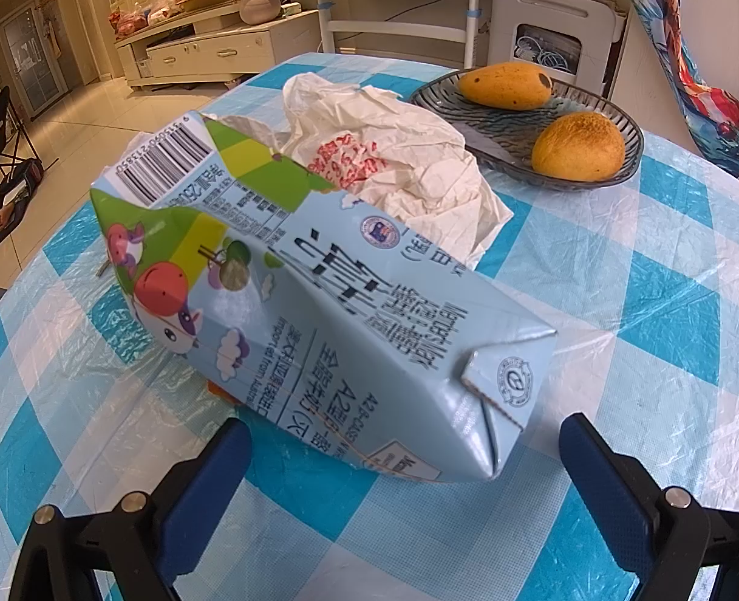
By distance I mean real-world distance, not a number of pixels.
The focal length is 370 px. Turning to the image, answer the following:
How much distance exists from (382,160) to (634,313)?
116 millimetres

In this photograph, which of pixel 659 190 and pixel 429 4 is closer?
pixel 659 190

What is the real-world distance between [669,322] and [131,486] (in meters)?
0.22

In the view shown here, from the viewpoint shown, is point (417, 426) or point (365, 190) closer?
point (417, 426)

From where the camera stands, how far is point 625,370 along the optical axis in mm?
111

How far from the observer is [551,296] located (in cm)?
13.4

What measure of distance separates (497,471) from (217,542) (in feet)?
0.29

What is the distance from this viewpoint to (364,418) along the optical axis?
7.6 cm

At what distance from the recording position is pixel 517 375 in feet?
0.24

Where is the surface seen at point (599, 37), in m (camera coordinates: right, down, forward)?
(0.588, -0.724, 0.669)

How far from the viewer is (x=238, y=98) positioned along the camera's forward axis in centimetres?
27.8

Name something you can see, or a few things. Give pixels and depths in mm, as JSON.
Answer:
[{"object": "checked tablecloth", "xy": [649, 372], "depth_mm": 109}, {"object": "milk carton", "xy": [322, 305], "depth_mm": 74}, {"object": "crumpled plastic bag", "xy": [406, 154], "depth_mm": 120}]

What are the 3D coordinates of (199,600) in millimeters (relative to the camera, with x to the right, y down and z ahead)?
(-57, 92, 79)

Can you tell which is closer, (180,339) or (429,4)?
(180,339)

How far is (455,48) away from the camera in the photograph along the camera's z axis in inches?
44.37

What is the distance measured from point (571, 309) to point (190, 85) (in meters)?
2.18

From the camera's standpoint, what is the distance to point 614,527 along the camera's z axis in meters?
0.06

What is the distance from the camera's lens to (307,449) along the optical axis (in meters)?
0.11
